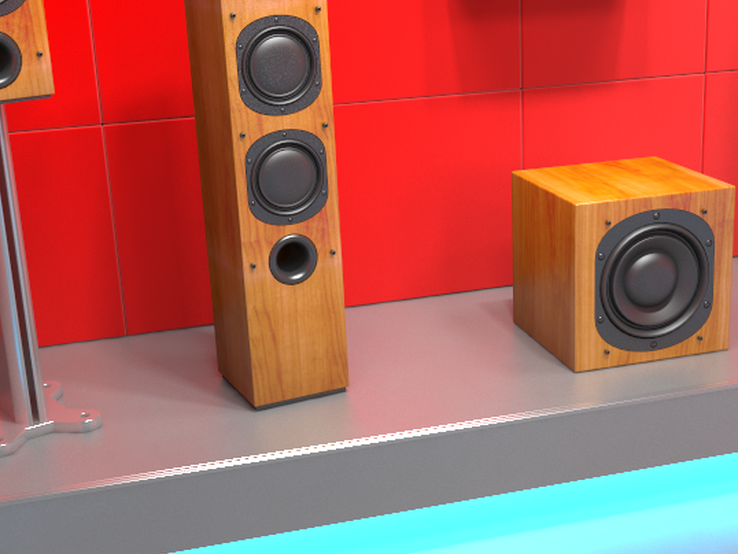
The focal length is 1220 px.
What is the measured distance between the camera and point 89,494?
6.93 ft

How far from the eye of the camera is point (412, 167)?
2941 mm

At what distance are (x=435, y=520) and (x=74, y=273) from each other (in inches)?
39.8

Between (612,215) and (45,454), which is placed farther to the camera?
(612,215)

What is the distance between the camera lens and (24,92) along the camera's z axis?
7.07ft

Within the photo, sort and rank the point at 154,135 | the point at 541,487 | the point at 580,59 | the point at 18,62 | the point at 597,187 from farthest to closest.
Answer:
1. the point at 580,59
2. the point at 154,135
3. the point at 597,187
4. the point at 541,487
5. the point at 18,62

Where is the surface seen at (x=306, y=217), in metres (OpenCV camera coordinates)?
(-0.12, -0.11, 2.34)

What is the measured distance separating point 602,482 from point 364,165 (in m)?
0.93

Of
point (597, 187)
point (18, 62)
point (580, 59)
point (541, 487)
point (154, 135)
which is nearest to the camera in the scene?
point (18, 62)

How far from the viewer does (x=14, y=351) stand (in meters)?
2.30

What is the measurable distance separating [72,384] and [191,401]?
296 mm

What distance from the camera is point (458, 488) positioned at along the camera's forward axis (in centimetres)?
230

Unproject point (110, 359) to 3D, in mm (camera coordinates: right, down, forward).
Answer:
(-575, 185, 2725)

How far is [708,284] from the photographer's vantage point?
2.53m

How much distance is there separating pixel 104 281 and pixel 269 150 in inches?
28.9

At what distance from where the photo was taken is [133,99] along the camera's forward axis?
2.73m

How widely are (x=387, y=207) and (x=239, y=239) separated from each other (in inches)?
28.5

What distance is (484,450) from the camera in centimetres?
229

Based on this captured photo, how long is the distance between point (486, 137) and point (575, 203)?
0.61 m

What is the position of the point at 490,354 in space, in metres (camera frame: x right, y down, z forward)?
(0.26, 0.17, 2.64)

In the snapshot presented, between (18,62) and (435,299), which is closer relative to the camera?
(18,62)

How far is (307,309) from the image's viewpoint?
7.83 ft

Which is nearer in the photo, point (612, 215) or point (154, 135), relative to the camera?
point (612, 215)
